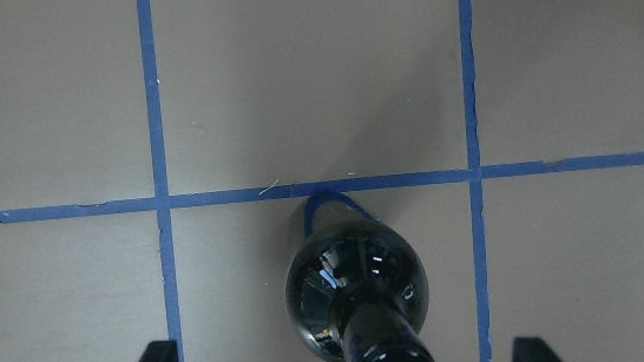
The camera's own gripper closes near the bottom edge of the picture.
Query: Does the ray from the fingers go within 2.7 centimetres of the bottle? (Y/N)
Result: Y
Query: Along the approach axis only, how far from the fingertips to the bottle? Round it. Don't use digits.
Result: nine centimetres
